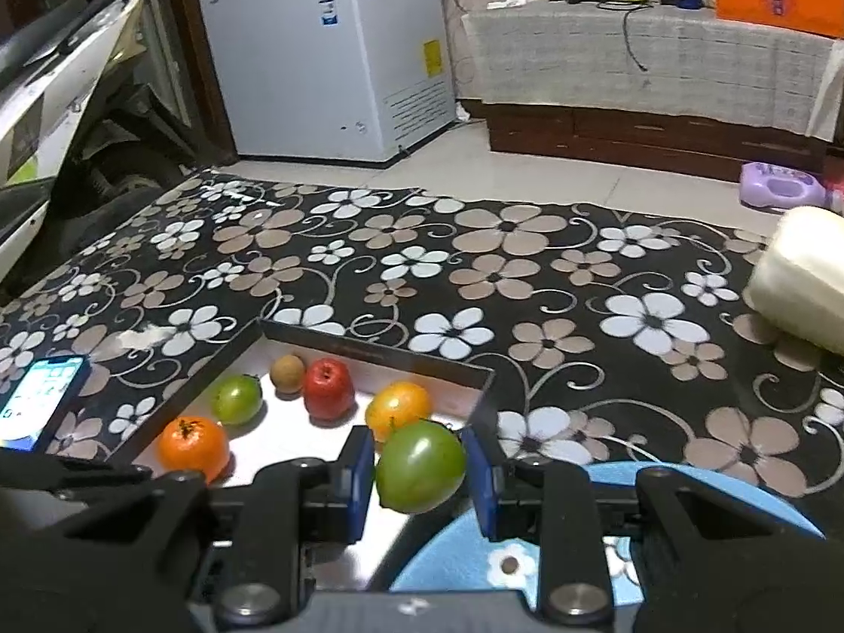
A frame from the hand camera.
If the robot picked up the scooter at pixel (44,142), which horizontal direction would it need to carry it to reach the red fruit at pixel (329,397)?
right

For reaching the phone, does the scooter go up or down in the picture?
down

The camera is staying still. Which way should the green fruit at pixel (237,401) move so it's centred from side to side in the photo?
right

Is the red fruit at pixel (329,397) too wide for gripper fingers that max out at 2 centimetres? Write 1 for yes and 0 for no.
1

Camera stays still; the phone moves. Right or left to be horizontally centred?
right

